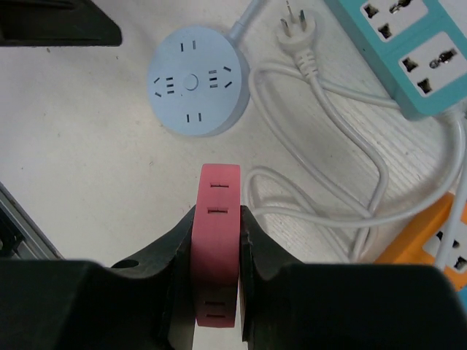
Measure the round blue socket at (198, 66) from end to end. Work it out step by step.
Real size ≈ 9.9 cm
Edge pixels: (198, 26), (198, 135)
Size in pixels = 135 − 26 = 109 px
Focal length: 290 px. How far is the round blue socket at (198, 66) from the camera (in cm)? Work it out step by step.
Depth = focal length × real size / size in pixels = 290 × 9.9 / 109 = 26.3 cm
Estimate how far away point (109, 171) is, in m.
0.350
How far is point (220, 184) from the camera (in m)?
0.116
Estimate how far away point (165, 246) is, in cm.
9.0
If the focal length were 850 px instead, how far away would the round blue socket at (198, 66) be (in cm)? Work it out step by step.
Depth = focal length × real size / size in pixels = 850 × 9.9 / 109 = 77.2 cm
